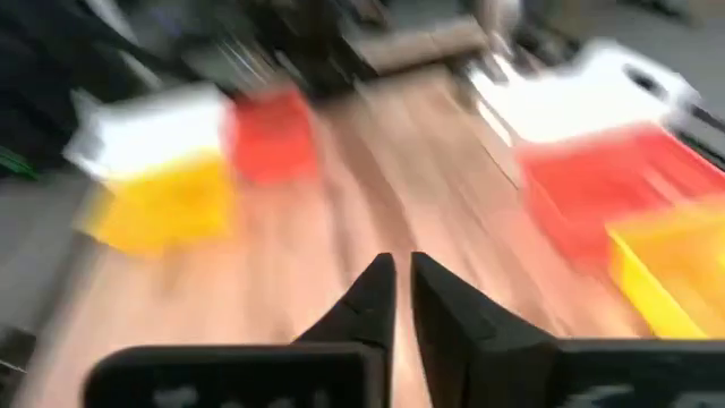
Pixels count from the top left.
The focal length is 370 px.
| lens-to-surface at (437, 354) distance | 8 cm |
| the surface at (118, 51) z-depth | 55 cm |
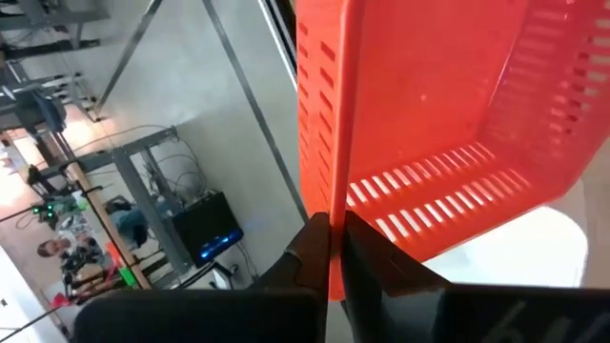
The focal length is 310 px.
| lens-to-surface at (239, 199) distance | 246 cm |
| the surface at (274, 173) z-depth | 198 cm |
